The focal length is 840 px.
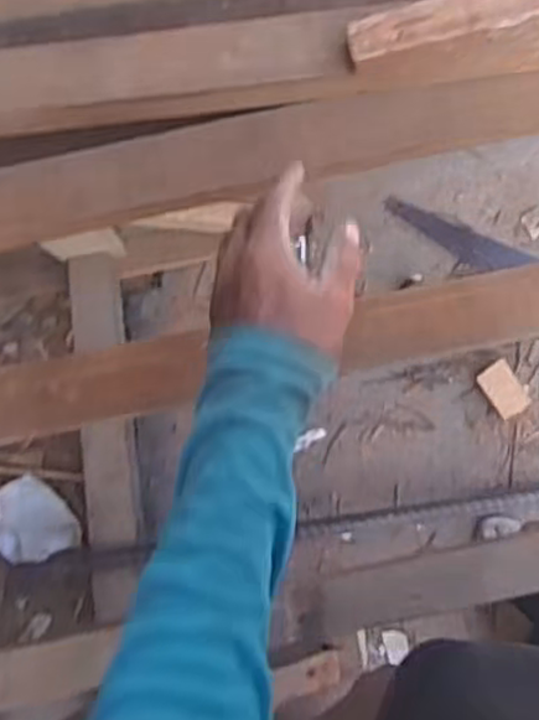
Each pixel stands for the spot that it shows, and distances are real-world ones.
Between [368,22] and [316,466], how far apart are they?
933 millimetres

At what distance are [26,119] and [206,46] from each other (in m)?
0.15

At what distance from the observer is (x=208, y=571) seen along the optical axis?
0.47 meters

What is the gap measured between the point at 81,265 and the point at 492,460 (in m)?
0.76

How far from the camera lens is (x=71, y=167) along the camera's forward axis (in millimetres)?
699

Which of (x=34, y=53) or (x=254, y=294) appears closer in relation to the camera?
(x=254, y=294)

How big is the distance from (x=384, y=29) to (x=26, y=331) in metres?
1.08

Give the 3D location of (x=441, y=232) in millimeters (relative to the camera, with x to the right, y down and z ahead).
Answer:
(303, -222, 1439)

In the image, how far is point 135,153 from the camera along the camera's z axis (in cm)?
68.9

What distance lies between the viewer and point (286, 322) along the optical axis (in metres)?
0.49

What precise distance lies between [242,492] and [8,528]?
42.70 inches

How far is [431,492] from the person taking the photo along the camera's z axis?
1.40 m

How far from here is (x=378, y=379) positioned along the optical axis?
4.652ft

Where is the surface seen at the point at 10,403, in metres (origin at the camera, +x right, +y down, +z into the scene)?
(-0.194, 0.026, 0.714)

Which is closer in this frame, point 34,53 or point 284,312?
point 284,312

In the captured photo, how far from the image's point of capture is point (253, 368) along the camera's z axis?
1.585 feet

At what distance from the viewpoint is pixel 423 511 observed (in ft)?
4.58

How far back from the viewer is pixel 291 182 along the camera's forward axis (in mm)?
534

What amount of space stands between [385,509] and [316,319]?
37.37 inches

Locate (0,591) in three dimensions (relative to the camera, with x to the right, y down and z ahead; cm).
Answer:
(-39.6, 33.4, 148.4)
